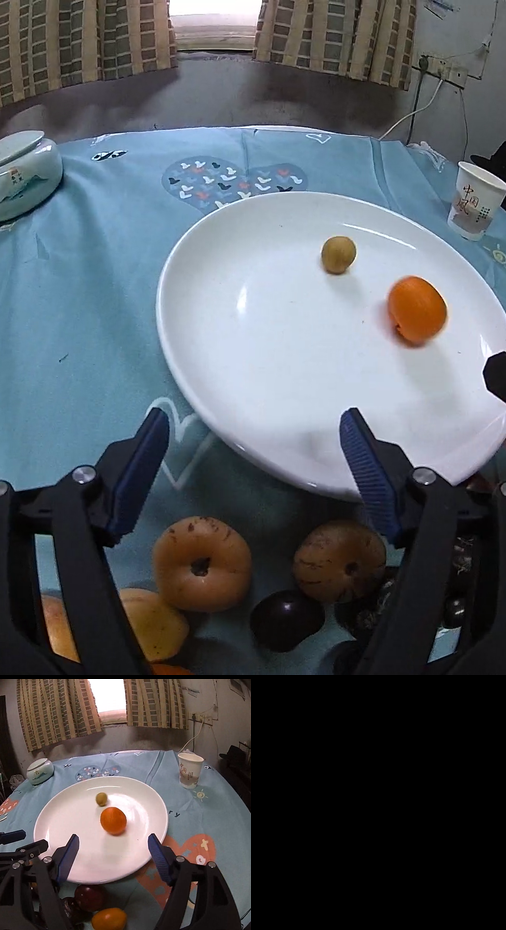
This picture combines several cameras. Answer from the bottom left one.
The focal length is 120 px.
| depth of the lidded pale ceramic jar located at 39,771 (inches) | 14.9 |
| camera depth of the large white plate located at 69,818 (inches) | 9.4 |
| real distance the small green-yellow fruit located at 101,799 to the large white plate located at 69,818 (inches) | 3.2 |
